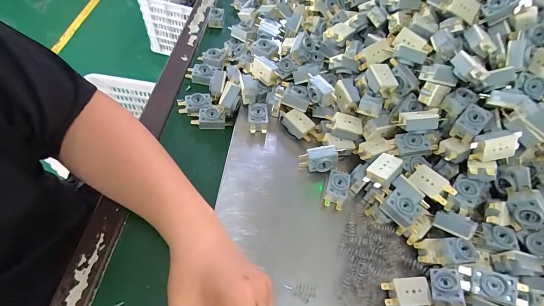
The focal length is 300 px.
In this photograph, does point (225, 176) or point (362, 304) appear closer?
point (362, 304)

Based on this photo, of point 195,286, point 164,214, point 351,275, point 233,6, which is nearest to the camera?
point 195,286

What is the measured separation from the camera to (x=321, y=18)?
49.1 cm

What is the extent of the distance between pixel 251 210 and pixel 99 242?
172 mm

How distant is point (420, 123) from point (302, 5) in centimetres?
31.9

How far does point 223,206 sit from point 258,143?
0.104 metres

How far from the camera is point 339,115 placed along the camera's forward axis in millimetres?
393

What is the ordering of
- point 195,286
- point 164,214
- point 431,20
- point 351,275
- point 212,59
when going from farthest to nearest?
point 212,59, point 431,20, point 351,275, point 164,214, point 195,286

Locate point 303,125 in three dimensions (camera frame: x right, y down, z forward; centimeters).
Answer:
(4.3, -3.8, 40.9)

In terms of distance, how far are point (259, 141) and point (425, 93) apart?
0.219 meters

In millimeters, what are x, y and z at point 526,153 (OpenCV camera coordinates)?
(297, 0, 350)

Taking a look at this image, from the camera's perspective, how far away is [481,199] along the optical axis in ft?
1.158

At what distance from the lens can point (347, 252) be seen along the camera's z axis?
1.096ft

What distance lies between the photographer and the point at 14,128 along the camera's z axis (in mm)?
268

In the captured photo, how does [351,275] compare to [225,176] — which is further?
[225,176]

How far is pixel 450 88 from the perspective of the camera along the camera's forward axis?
1.222ft

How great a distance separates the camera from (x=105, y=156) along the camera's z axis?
0.315 m

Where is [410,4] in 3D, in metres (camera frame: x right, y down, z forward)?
(0.199, -0.213, 0.430)

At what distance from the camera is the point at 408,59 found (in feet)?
1.273

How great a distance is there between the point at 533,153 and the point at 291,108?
29.5 centimetres

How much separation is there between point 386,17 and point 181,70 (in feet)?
1.238

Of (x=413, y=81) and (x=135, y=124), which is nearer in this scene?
(x=135, y=124)

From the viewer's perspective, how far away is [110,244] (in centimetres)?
33.6
